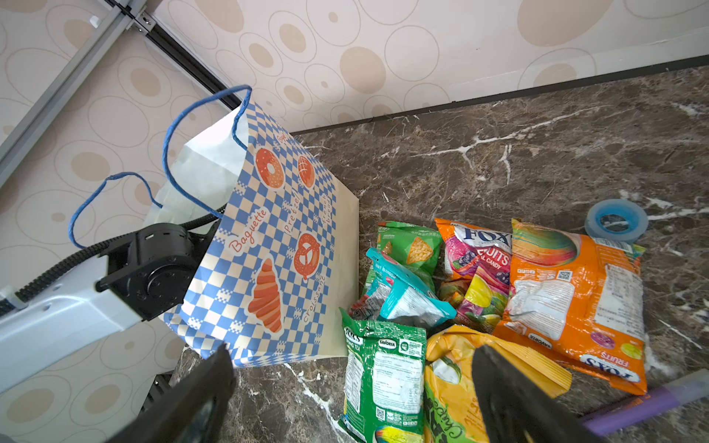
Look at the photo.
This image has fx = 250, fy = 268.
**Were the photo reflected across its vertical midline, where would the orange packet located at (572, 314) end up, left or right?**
left

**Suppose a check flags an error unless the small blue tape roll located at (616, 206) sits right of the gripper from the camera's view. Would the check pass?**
yes

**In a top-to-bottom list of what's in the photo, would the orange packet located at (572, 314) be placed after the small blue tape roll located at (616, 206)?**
yes

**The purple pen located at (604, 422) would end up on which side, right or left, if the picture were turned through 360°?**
right

